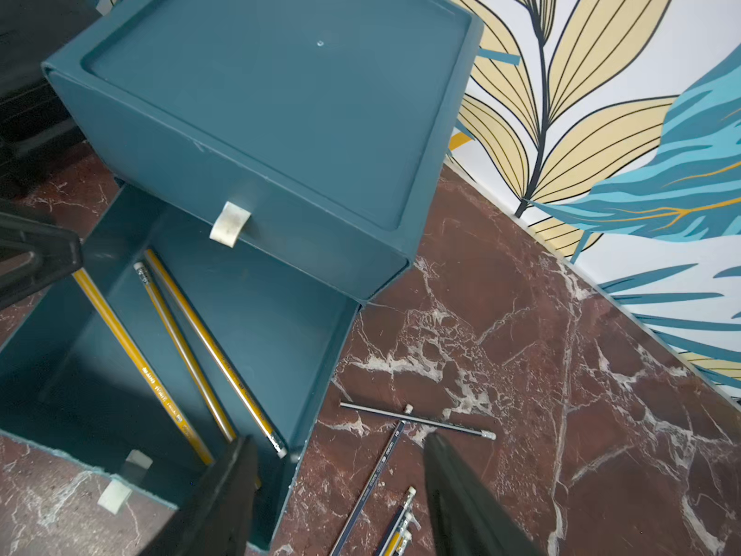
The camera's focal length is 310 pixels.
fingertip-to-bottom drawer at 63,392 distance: 237 mm
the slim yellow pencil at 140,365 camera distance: 224 mm
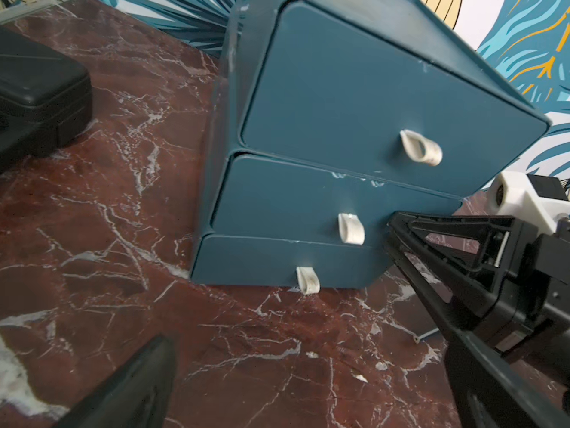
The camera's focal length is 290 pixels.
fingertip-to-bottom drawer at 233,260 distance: 140 mm
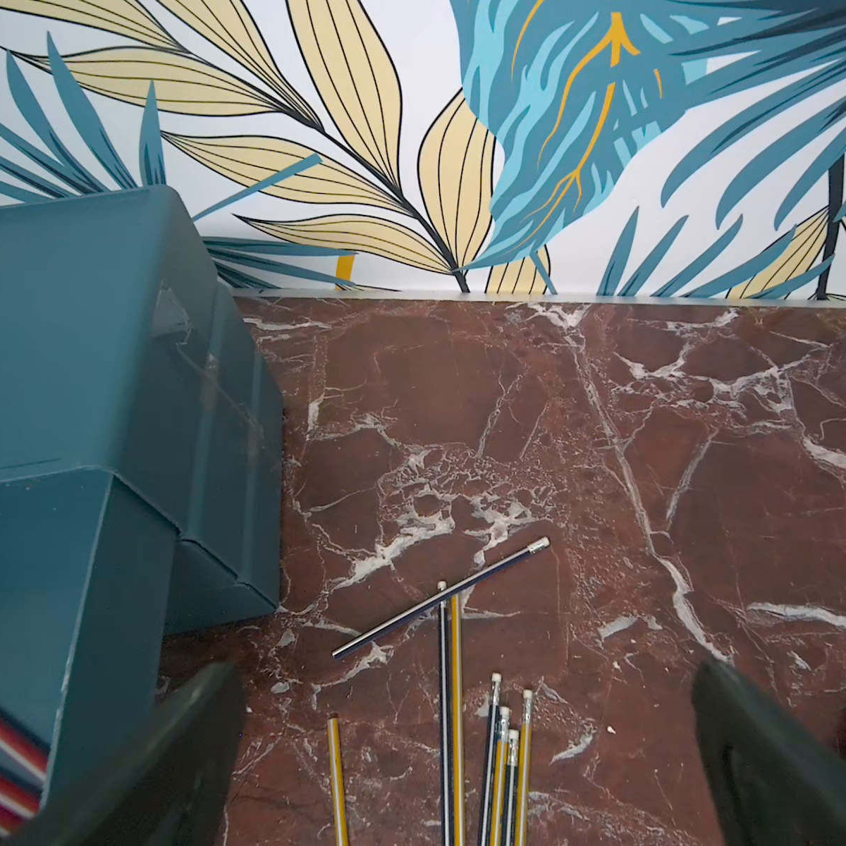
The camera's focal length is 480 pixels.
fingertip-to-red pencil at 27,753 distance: 240 mm
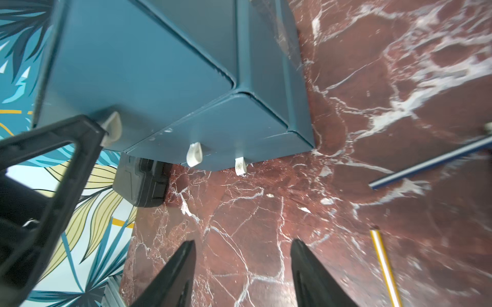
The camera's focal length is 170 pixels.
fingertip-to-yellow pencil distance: 146 mm
